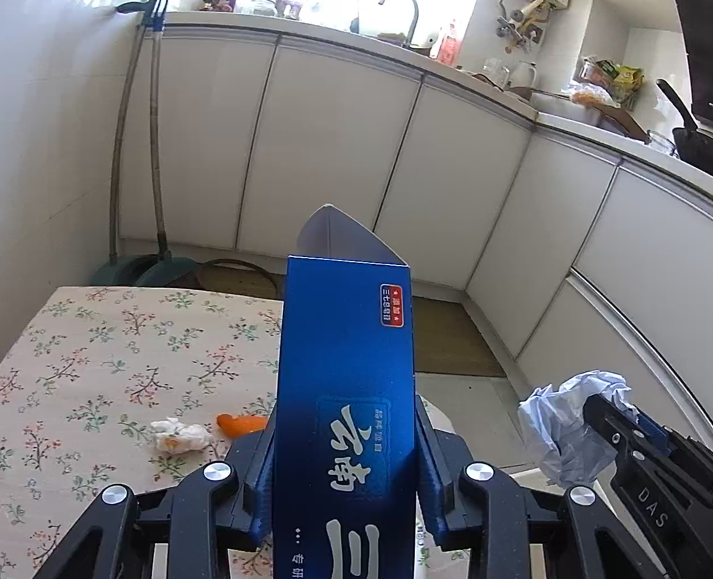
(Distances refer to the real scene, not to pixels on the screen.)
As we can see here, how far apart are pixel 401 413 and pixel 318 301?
1.57 inches

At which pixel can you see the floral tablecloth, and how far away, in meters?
[84, 381], 0.302 meters

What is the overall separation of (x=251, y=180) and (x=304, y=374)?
0.93 m

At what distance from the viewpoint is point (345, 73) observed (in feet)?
2.64

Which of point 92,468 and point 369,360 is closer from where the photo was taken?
point 369,360

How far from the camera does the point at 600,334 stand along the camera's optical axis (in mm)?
655

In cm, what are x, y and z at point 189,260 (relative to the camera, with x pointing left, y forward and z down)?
(45.4, 88.1, -8.5)

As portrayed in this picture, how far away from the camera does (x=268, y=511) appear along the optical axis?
2.88 inches

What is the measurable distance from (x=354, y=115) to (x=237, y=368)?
29.58 inches

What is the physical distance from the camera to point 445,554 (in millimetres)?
262

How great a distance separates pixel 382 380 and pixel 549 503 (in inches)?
2.28

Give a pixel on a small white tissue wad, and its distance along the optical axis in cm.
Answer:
[179, 436], 27.8 cm

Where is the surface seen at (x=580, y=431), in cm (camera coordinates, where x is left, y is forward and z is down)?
(-13.5, 16.6, 8.1)

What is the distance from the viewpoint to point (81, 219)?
64.9 centimetres

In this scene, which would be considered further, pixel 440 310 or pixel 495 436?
pixel 440 310

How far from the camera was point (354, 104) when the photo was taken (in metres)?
0.86

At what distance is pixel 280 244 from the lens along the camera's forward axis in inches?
41.06

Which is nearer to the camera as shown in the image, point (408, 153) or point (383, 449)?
point (383, 449)

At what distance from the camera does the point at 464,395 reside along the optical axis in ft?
2.89
